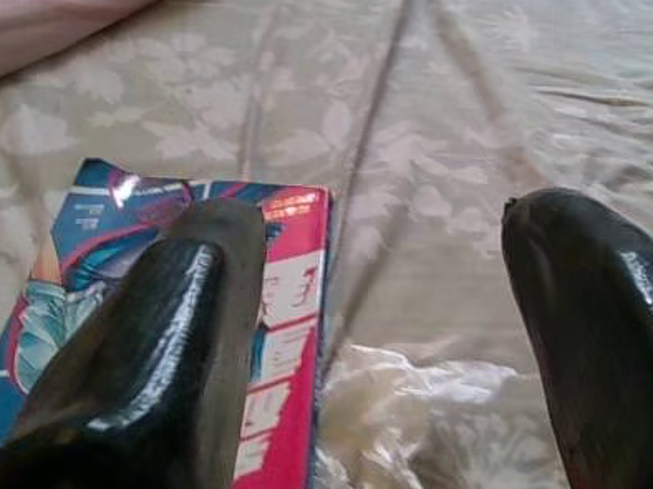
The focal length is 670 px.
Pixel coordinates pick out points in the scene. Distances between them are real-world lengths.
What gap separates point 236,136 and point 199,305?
39.1cm

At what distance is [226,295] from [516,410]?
0.893ft

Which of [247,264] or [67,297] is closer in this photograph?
[247,264]

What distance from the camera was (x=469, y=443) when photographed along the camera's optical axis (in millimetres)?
303

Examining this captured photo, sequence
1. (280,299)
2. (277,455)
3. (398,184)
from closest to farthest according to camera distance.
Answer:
1. (277,455)
2. (280,299)
3. (398,184)

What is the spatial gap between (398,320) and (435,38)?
0.297 metres

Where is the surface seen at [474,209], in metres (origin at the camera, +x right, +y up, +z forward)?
(0.092, 0.021, 0.410)

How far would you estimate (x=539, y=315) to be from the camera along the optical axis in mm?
87

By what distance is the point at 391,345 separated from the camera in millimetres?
338

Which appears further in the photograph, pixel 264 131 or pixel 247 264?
pixel 264 131

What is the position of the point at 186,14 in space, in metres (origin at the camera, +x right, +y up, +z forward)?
(-0.115, 0.188, 0.548)

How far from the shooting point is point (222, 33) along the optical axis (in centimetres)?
53.2

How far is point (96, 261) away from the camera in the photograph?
0.355 metres

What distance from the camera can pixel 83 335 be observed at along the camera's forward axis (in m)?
0.064

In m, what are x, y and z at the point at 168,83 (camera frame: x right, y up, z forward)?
(-0.114, 0.115, 0.483)

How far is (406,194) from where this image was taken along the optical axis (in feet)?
1.364

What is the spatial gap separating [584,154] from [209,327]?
43.6 centimetres

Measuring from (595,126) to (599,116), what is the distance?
0.014 meters

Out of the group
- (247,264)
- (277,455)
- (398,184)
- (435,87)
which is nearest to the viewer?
(247,264)

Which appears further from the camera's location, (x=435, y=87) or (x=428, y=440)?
(x=435, y=87)

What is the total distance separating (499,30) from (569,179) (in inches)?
7.75

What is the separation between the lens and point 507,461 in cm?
29.8

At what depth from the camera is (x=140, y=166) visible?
0.421m
